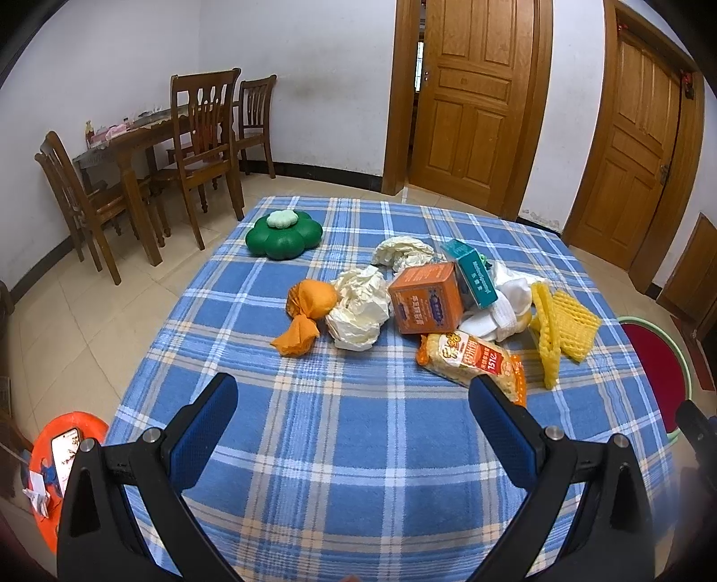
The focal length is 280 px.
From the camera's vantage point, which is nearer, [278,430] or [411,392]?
[278,430]

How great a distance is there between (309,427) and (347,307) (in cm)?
9.3

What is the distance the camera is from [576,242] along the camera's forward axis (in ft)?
5.25

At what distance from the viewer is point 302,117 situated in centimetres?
178.2

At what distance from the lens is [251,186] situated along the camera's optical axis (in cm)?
204.0

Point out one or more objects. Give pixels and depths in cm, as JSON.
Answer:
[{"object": "snack pack", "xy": [471, 361], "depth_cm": 19.5}, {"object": "cloth", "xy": [359, 448], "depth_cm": 16.5}, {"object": "trash", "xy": [426, 305], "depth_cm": 20.8}]

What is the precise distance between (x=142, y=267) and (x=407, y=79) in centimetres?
200.6

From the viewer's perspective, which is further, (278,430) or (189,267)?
(189,267)

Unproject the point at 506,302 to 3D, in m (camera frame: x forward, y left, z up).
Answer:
(0.218, -0.134, -0.006)

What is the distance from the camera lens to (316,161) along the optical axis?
6.573 feet

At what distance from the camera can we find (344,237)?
360 mm

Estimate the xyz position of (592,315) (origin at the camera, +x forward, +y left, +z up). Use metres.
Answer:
(0.234, -0.278, -0.023)

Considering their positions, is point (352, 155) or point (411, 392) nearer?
point (411, 392)

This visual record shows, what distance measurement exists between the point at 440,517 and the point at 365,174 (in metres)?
2.07

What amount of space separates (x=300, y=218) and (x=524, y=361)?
0.30 meters

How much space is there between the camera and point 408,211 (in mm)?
432

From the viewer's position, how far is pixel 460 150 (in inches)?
67.87

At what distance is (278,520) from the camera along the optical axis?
0.404 ft
